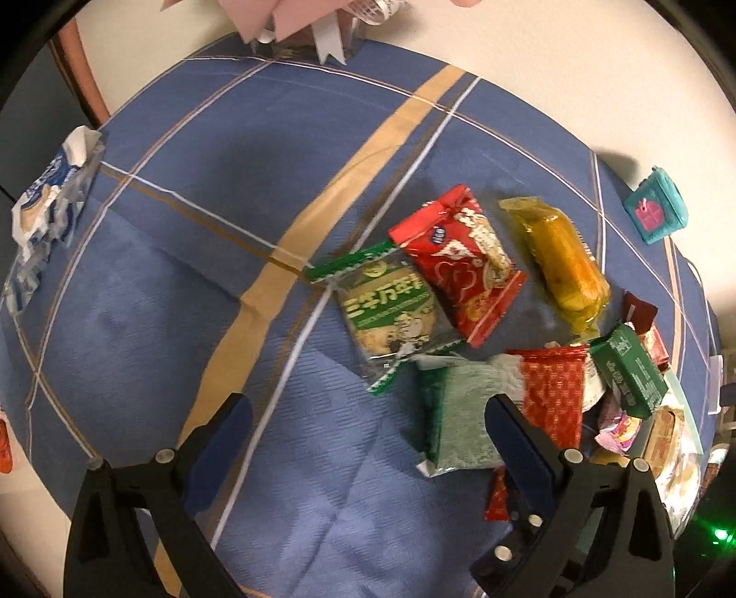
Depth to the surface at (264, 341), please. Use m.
0.153 m
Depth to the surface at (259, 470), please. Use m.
0.135 m
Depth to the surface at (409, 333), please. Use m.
0.145 m
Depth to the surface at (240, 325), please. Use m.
0.154 m
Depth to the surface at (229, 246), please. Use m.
0.165 m
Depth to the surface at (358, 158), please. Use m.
0.194 m
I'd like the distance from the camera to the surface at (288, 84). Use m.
0.217 m
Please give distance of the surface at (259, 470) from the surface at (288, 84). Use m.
0.344 m
